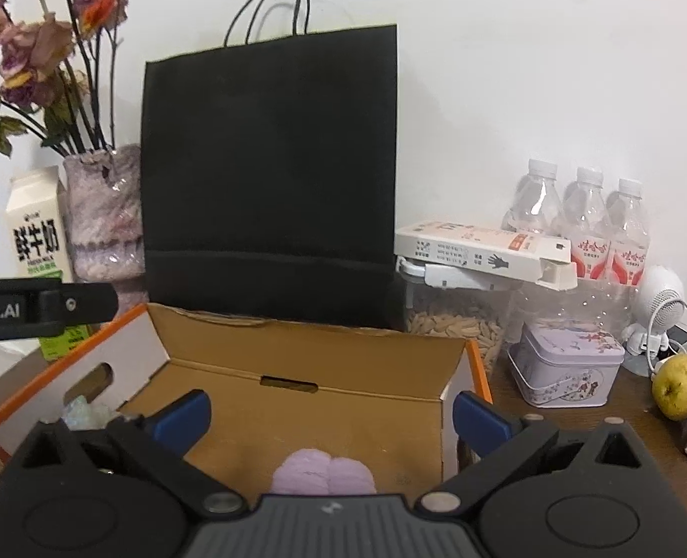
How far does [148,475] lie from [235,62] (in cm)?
32.6

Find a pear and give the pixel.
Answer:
[680,385]

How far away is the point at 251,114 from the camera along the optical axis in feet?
0.96

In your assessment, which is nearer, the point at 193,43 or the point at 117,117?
the point at 193,43

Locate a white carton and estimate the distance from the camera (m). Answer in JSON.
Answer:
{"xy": [482, 255], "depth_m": 0.283}

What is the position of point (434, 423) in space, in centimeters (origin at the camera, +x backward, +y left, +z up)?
(-29.8, -7.9, -12.4)

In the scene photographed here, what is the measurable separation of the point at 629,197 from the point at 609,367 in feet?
0.65

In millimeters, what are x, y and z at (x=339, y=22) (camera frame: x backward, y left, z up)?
(-346, 2, 290)

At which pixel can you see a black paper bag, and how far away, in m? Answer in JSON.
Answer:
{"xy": [272, 185], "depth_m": 0.308}

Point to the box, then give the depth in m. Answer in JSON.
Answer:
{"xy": [307, 385], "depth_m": 0.348}

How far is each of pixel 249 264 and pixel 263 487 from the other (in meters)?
0.19

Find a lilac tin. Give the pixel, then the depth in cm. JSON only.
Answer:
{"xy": [567, 370], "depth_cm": 29.2}

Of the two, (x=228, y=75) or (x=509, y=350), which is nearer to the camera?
(x=228, y=75)

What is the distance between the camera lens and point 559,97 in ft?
1.10

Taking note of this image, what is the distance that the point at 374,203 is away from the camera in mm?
292

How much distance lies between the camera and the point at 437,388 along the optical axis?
319mm

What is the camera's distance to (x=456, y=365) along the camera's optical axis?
1.011 feet

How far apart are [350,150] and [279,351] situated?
0.621 ft

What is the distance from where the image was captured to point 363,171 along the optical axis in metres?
0.29

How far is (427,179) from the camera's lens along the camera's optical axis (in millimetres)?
395

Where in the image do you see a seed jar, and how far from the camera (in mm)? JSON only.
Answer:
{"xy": [457, 330], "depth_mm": 330}

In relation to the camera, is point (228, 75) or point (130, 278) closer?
point (228, 75)

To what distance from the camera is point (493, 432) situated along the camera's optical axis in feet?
0.32
